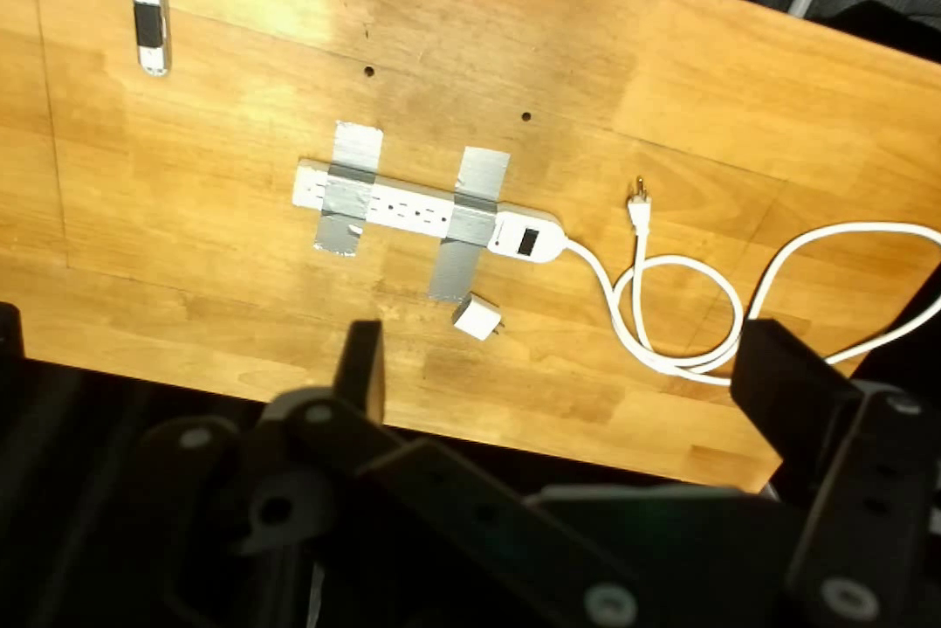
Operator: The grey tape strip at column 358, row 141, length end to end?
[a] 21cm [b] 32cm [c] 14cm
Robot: c
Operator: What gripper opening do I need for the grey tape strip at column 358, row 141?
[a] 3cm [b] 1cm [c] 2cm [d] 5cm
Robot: d
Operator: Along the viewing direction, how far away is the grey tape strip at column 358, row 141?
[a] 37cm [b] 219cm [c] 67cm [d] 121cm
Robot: c
